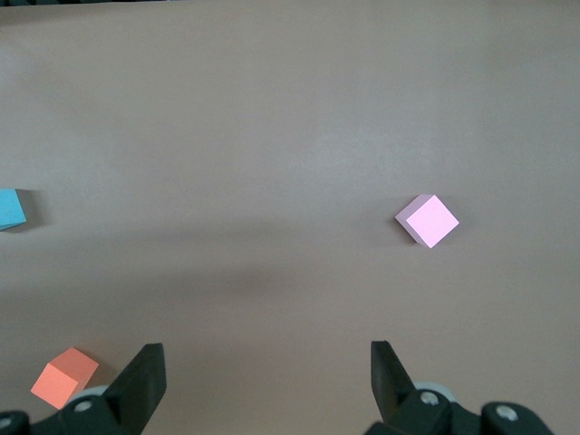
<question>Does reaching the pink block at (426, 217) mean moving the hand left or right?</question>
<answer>Right</answer>
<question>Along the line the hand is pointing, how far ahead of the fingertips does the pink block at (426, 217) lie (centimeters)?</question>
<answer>Approximately 37.4cm</answer>
